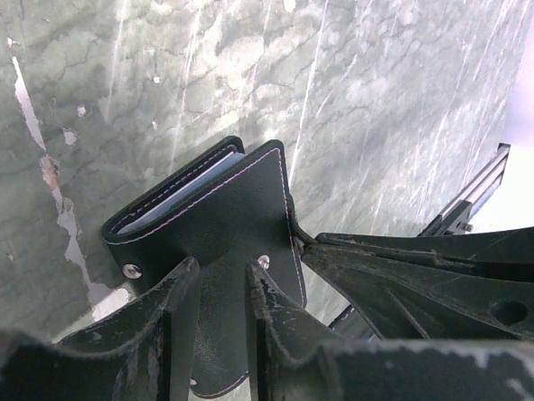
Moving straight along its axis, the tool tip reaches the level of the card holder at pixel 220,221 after 15 millimeters.
